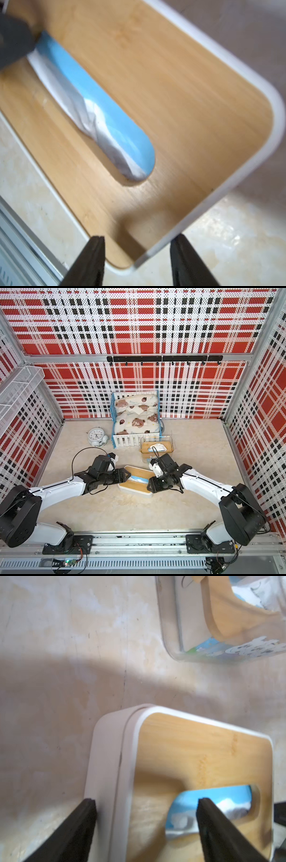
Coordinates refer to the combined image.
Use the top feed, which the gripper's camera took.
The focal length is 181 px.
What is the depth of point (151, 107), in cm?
9.1
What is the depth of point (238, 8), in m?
0.122
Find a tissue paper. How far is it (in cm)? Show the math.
Location: (98, 105)
Edges: (75, 123), (106, 93)
Size in pixels = sqrt((106 - 75)**2 + (123 - 93)**2) = 43 px
True size ~ 2.7 cm
Depth = focal length * true size / size in pixels = 181 * 2.7 / 43 = 11.4 cm
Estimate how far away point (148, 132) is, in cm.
9.3
